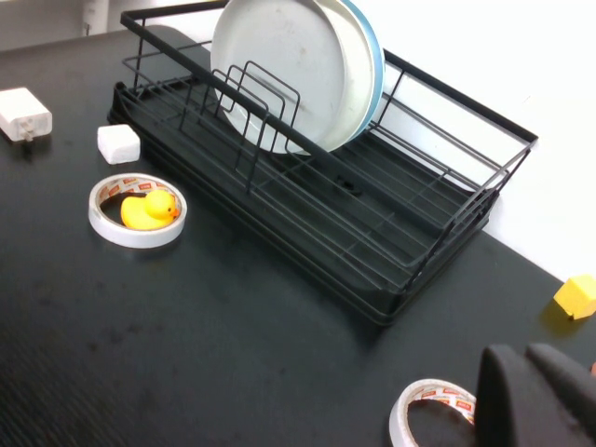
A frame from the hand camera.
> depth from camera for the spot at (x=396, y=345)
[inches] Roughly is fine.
about 21 inches
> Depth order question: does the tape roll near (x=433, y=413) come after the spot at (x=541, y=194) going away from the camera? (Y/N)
N
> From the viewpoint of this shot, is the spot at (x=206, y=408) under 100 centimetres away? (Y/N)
Y
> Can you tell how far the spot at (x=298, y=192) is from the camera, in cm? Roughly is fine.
about 66 centimetres
